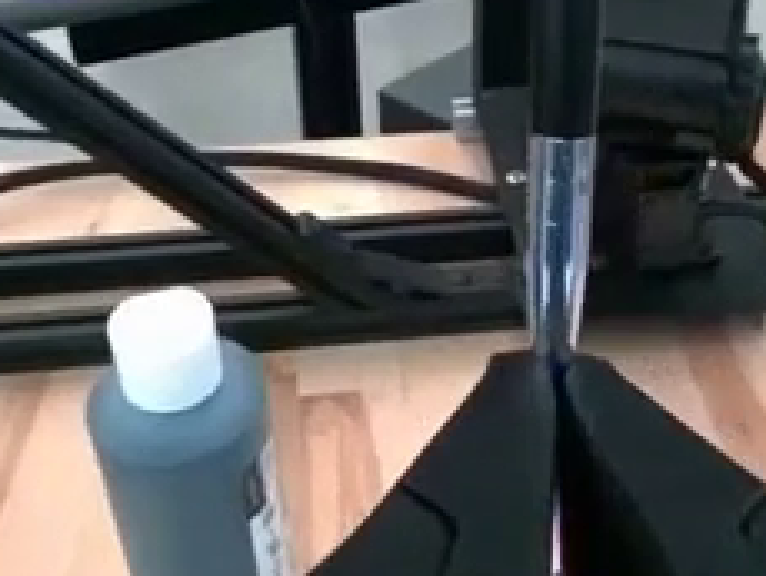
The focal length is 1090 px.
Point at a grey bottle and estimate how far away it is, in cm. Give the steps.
Location: (178, 411)
Edge pixels: (101, 467), (266, 444)
Span in pixels = √((266 - 101)² + (467 - 444)²) = 167 px
Actual span ≈ 4.3 cm
Depth = focal length · actual span / span in pixels = 1090 · 4.3 / 167 = 28.1 cm
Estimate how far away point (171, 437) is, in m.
0.280
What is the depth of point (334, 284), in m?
0.494
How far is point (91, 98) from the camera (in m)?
0.426
